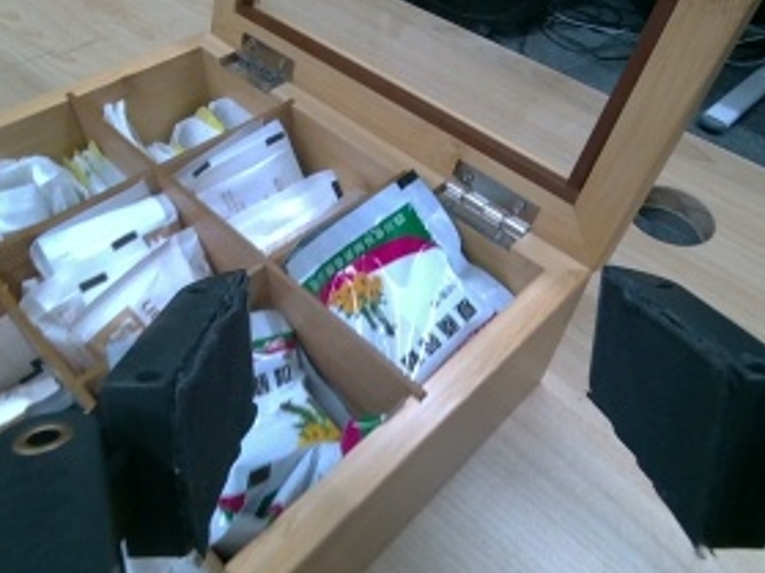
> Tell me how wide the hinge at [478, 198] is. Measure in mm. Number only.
19
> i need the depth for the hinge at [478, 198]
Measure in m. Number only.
0.230
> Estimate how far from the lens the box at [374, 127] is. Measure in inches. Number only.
10.1
